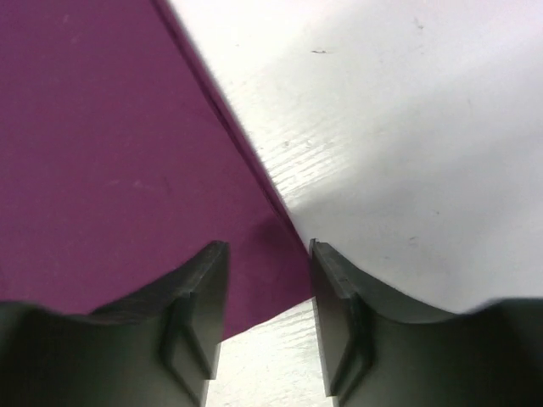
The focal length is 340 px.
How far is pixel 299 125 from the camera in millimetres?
172

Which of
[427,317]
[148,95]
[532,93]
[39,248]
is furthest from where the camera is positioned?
[39,248]

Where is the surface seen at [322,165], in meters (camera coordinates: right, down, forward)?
(0.027, -0.019, 0.171)

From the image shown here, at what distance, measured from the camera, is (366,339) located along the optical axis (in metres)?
0.067

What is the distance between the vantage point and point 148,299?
0.080 metres

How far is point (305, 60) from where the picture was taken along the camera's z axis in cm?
16.9

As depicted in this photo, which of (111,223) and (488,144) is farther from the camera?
(111,223)

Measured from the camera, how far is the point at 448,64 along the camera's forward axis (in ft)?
0.501

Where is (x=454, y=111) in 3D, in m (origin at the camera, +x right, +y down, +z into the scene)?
(0.086, -0.042, 0.154)

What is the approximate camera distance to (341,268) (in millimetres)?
106

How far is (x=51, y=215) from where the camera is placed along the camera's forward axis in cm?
21.6

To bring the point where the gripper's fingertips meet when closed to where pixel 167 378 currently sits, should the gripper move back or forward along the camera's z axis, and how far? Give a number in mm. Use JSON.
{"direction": "back", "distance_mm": 81}

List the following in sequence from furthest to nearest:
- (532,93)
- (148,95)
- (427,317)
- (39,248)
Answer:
(39,248), (148,95), (532,93), (427,317)

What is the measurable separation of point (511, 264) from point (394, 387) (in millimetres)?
131

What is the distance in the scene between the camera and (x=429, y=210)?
0.161 metres

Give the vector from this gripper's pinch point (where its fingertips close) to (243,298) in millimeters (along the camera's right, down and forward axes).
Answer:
(-12, 36, 39)

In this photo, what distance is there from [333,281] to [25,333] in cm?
8.0

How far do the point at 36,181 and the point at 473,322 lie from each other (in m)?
0.252

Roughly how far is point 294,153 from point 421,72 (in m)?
0.071

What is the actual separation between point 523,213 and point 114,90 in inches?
8.77

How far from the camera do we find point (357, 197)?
6.63 inches

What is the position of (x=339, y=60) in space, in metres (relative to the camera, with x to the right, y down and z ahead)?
(0.035, -0.070, 0.164)

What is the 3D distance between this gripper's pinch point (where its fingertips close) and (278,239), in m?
0.031

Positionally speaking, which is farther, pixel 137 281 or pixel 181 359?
pixel 137 281

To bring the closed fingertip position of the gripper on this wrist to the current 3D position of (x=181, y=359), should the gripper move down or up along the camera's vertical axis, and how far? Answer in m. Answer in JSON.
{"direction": "down", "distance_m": 0.018}

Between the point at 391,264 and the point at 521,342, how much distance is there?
0.469 feet

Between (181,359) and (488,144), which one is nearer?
(181,359)
